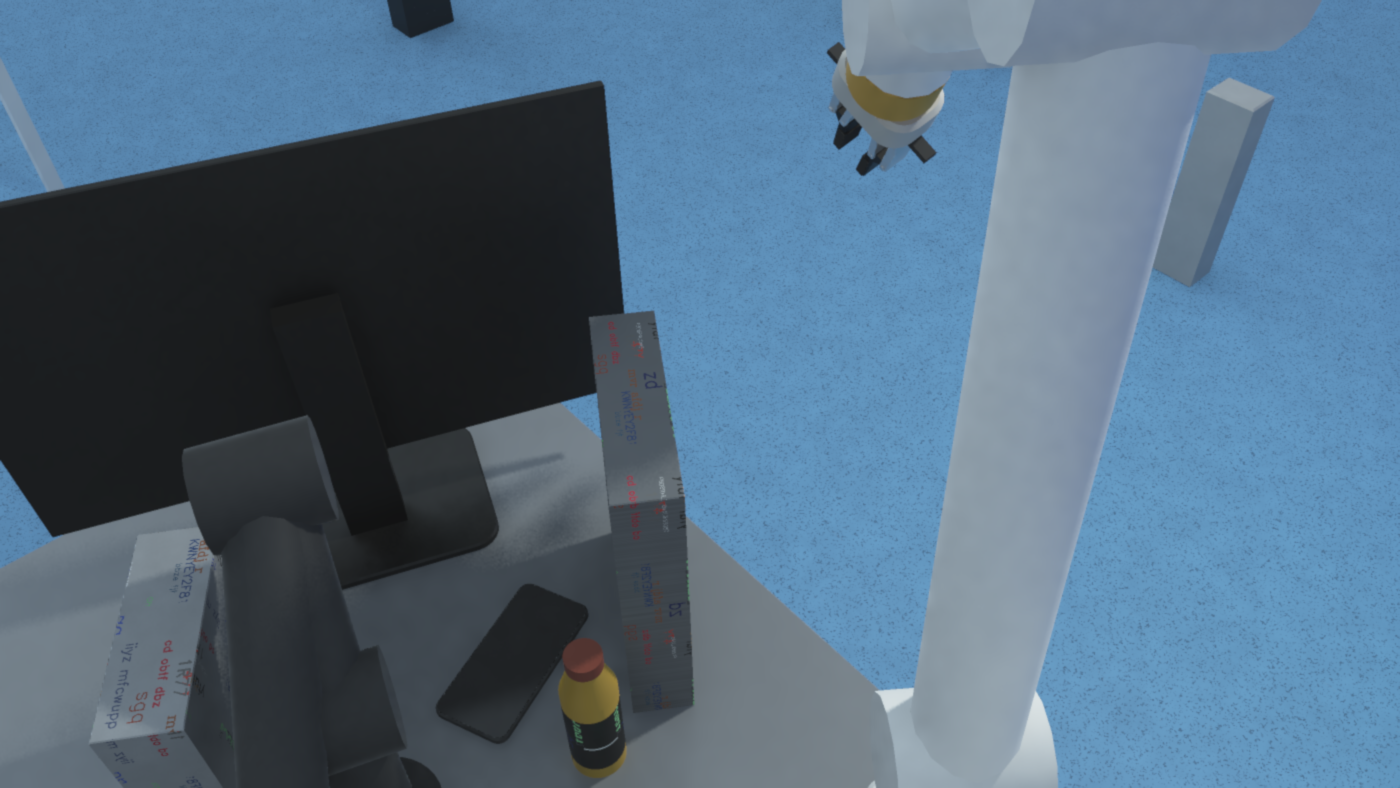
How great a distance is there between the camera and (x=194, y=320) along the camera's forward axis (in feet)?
3.044

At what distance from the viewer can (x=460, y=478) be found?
3.828 feet

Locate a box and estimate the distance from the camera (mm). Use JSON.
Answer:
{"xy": [168, 671], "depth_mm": 779}

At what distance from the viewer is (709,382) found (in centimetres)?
246.6

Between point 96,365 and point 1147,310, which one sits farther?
point 1147,310

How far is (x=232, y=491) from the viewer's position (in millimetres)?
736

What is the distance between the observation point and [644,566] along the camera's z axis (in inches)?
33.24

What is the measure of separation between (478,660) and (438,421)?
0.747 feet

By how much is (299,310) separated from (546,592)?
0.337 m

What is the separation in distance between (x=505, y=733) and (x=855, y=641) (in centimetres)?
113.5

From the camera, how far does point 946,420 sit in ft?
7.789

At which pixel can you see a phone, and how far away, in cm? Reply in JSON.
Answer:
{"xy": [512, 663], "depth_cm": 101.6}

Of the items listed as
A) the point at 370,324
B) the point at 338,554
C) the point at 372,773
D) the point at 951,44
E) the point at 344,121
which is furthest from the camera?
the point at 344,121

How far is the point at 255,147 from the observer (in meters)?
3.144

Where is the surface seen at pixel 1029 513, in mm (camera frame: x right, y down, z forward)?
(165, 60, 577)

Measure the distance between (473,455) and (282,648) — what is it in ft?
1.518

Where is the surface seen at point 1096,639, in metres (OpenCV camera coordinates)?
(0.686, 0.425, 2.000)

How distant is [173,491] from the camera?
103.9 centimetres

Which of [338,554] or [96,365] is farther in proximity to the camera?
[338,554]
